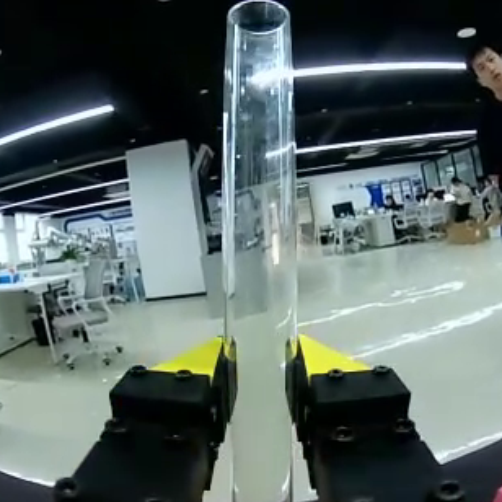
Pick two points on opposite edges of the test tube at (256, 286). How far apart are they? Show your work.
Real size: about 2.2 cm
Edges: (224, 286), (295, 286)
Apparent size = 295 - 224 = 71 px
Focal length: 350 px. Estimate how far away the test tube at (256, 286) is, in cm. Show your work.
Depth = focal length * real size / apparent size = 350 * 2.2 / 71 = 10.8 cm
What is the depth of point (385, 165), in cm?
573.2
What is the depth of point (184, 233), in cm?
492.4
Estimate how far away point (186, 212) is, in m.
4.942
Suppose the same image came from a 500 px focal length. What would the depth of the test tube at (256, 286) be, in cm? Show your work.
Depth = focal length * real size / apparent size = 500 * 2.2 / 71 = 15.5 cm
